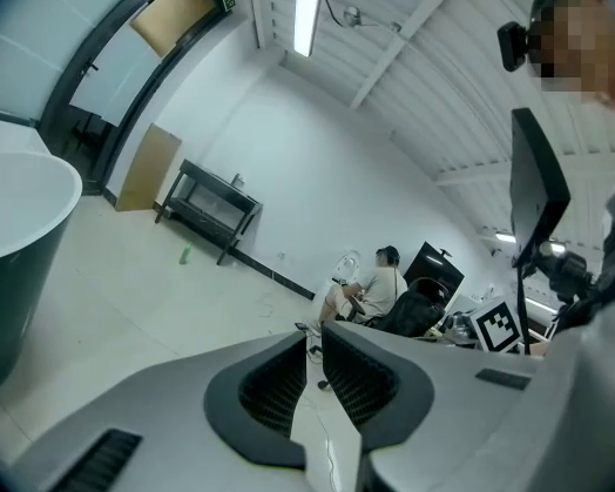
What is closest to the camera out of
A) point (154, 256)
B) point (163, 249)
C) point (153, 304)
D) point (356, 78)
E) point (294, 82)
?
point (153, 304)

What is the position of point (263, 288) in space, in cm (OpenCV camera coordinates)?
(-54.4, 52.5, 213.6)

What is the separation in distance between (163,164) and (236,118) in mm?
1117

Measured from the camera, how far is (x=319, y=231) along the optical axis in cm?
242.5

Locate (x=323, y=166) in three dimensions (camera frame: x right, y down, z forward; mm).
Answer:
(208, -1066, 2220)

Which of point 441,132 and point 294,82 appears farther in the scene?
point 294,82

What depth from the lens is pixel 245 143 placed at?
2063 mm

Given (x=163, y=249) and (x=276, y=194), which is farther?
(x=276, y=194)

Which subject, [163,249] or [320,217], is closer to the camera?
[163,249]

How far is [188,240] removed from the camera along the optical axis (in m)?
1.958

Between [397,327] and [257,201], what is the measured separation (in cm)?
207.7

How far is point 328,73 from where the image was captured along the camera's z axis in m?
1.756

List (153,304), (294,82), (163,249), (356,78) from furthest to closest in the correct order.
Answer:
1. (294,82)
2. (356,78)
3. (163,249)
4. (153,304)

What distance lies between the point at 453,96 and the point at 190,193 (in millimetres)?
3330

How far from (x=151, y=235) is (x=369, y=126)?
3.032 metres

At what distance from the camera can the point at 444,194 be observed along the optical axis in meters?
2.488

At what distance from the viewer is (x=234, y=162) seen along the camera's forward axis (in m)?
2.109

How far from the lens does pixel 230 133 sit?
200.7 centimetres

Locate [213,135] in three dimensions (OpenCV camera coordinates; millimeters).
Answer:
(-1197, -1373, 1847)

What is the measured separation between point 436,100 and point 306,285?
288.7 centimetres

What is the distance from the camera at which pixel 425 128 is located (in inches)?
70.07

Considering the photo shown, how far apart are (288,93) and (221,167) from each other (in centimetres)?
136.8

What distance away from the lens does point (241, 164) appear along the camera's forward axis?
2127 millimetres
